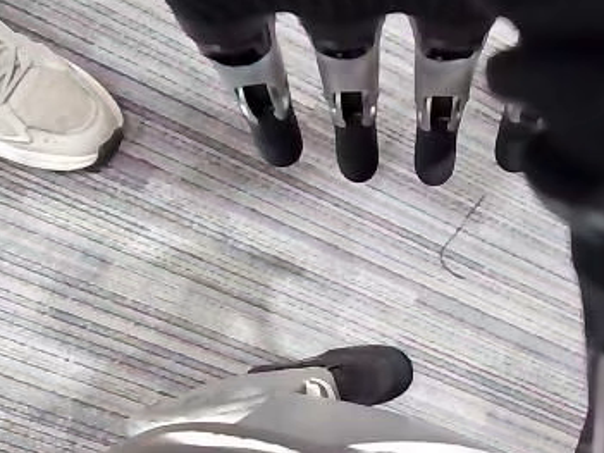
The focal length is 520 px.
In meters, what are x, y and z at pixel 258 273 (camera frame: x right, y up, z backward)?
(-0.044, -0.051, -0.583)

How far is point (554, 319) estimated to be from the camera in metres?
0.585

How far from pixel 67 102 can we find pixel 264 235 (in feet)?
0.692

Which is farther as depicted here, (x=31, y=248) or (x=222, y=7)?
(x=31, y=248)

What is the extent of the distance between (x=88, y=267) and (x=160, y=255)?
0.067 metres

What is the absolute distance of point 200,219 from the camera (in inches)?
23.36

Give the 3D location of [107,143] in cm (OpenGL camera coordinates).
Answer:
(-18.4, 7.7, -58.0)

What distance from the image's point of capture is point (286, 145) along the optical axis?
182 mm

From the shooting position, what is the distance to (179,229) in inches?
23.22

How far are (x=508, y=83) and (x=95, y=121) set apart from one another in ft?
1.795

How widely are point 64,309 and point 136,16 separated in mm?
318

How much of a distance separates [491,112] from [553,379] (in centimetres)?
34.1

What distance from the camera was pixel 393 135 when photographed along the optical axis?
62.8 cm

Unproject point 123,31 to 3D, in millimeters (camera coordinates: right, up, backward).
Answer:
(-180, 200, -636)

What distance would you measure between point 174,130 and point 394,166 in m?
0.241

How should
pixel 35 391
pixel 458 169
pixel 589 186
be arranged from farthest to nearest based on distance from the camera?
pixel 458 169
pixel 35 391
pixel 589 186

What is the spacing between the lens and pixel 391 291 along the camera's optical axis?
23.03 inches

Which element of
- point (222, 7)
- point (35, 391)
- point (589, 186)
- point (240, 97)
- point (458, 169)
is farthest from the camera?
point (458, 169)

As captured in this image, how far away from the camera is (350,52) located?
14.5 cm

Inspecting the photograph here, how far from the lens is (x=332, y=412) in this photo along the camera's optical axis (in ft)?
0.583

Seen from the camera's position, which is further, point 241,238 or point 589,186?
point 241,238

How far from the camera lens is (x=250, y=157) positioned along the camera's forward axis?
2.010ft

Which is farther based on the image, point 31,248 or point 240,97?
point 31,248
